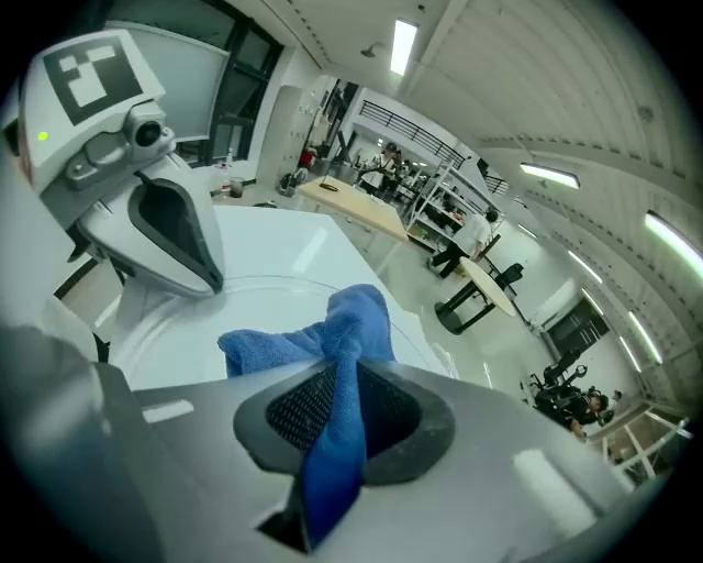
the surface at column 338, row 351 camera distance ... 103 mm
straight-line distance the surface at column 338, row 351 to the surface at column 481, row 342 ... 3090 mm
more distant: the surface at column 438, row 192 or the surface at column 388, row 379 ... the surface at column 438, row 192
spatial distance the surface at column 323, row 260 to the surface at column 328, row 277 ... 33 mm
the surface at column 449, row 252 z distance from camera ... 2797 mm
